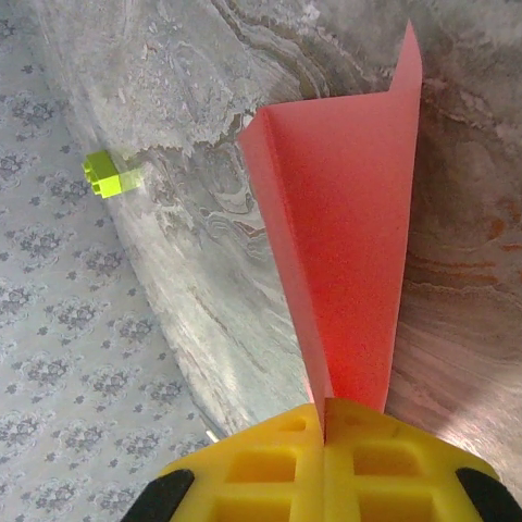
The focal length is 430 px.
What's the horizontal offset of the paper at (346, 261) from the tool tip in this view in cm?
0.6 cm right.

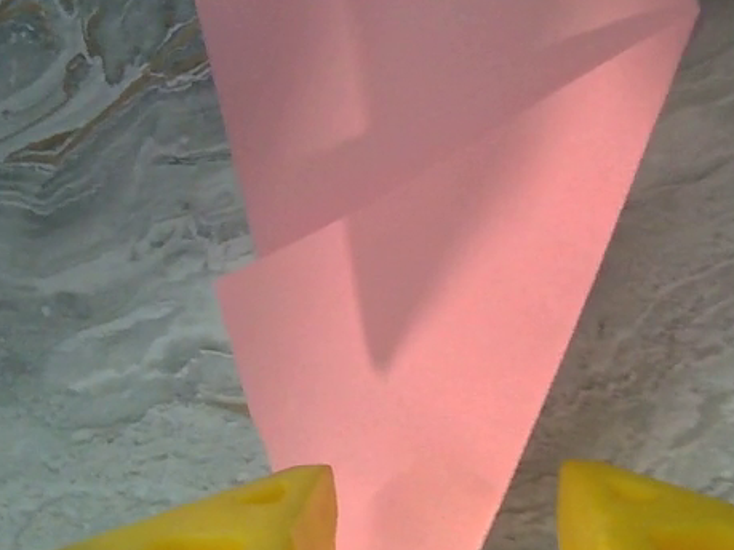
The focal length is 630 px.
What's the horizontal offset of the paper at (426, 277) from the tool tip in this view in cm?
0.3 cm left.

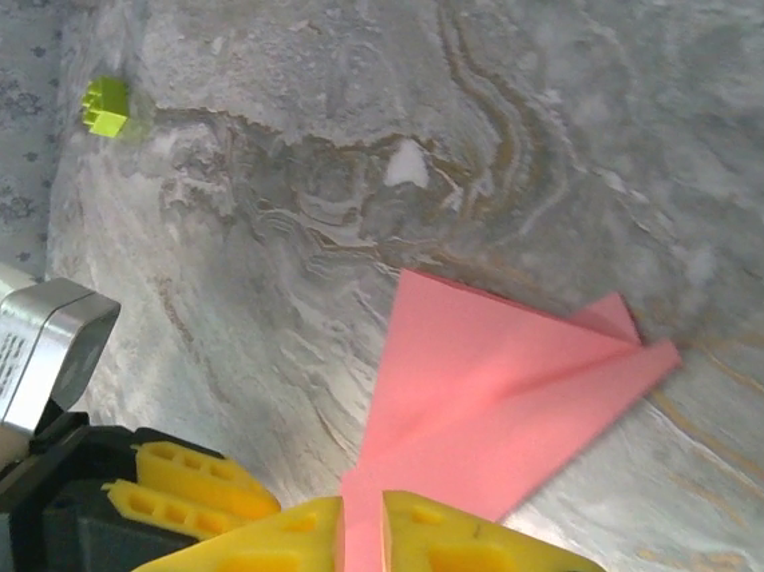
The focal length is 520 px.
What's the horizontal offset of the folded paper at (503, 402) from the tool tip in this view in cm?
4.5 cm right.

